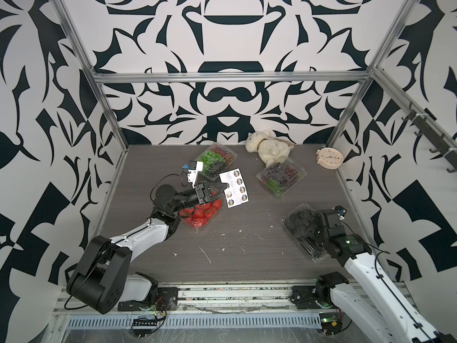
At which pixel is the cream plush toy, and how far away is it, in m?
(272, 149), 1.063 m
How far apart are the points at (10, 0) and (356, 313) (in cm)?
123.7
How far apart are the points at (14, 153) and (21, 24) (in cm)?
36.9
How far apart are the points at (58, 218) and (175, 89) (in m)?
0.699
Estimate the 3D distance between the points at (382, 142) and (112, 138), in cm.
127.0
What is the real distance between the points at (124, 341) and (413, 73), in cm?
130.6
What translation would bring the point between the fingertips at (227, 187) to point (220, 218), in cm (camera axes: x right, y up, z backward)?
-2.2, -16.0, -23.9
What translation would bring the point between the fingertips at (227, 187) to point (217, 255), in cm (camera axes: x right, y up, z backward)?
-3.4, -28.5, -14.3
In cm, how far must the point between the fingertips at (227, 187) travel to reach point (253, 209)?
32.2
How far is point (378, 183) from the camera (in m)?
0.908
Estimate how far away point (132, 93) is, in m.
1.014
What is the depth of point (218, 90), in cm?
101.1
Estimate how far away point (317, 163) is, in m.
1.144
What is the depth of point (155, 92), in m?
1.016
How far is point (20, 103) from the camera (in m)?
0.606
